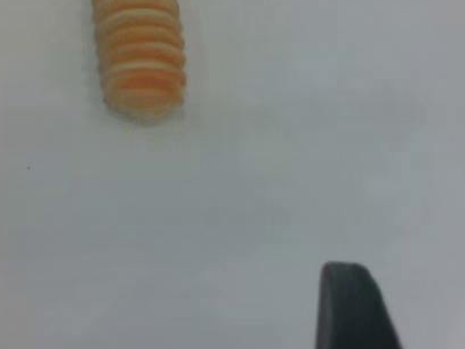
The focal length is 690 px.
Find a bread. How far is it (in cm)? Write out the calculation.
Position in the image: (138, 39)
Opposite edges: (96, 39), (181, 28)
Size in pixels = √((181 − 96)² + (39 − 28)²) = 86 px
Real size ≈ 6.3 cm
Distance from the camera = focal length × real size / size in pixels = 690 × 6.3 / 86 = 50.5 cm
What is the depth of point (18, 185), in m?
0.47
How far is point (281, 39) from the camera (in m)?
0.55
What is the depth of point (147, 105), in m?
0.48
